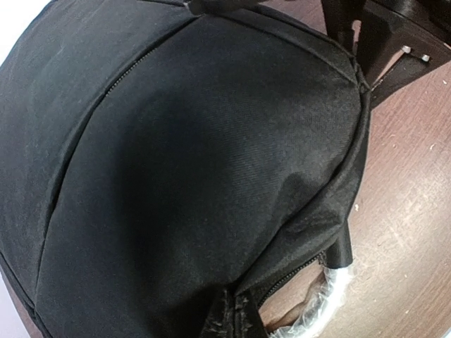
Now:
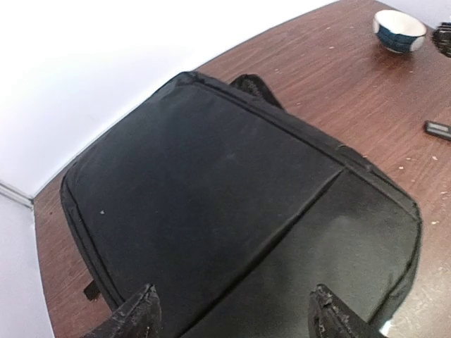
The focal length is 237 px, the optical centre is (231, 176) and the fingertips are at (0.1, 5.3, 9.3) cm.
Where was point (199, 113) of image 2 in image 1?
[54, 20]
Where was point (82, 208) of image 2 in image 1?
out of view
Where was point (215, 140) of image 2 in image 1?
[55, 41]
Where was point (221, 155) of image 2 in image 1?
[53, 55]
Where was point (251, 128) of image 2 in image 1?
[93, 11]
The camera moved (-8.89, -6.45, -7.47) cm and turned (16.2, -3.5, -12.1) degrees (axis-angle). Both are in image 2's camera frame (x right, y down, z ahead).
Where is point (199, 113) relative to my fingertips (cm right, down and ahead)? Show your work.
Match in image 1: (54, 20)
Lens distortion: too large to triangulate
Depth: about 27.9 cm
Right of the camera: about -3.8 cm
Down from the camera: about -7.6 cm
From the fingertips = (right, down, depth) - fingertips = (-3.8, -7.6, 27.9) - (0.1, 5.3, 9.3) = (-3.9, -12.9, 18.6) cm
Between the fingers? no
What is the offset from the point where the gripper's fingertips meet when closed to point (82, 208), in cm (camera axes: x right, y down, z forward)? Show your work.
Match in image 1: out of view, so can't triangulate
Depth: about 26.0 cm
Right of the camera: about -18.9 cm
Down from the camera: about 4.1 cm
From the fingertips = (right, down, depth) - fingertips = (-18.9, 4.1, 26.0) - (0.1, 5.3, 9.3) = (-19.0, -1.2, 16.7) cm
Between the fingers? no
